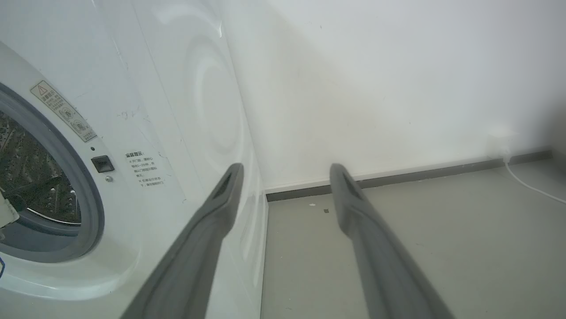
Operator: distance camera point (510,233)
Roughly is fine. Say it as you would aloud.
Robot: fifty-nine centimetres
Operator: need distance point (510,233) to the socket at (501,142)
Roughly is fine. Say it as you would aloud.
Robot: thirty-four centimetres
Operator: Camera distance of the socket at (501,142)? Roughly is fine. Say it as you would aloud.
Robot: seventy-four centimetres
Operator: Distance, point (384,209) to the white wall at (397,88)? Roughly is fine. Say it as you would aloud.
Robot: forty-one centimetres
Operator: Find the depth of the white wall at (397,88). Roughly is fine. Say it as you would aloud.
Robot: seventy-one centimetres
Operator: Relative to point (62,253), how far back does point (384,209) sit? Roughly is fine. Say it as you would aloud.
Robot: forty centimetres
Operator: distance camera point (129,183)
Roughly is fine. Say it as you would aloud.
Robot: twenty-seven centimetres
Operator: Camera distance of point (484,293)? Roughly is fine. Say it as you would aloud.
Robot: forty-seven centimetres
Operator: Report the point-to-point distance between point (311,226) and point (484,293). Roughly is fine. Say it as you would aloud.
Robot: forty-seven centimetres
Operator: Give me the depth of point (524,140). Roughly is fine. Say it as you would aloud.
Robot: seventy-eight centimetres
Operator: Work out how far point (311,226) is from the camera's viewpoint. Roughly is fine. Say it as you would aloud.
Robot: seventy-six centimetres
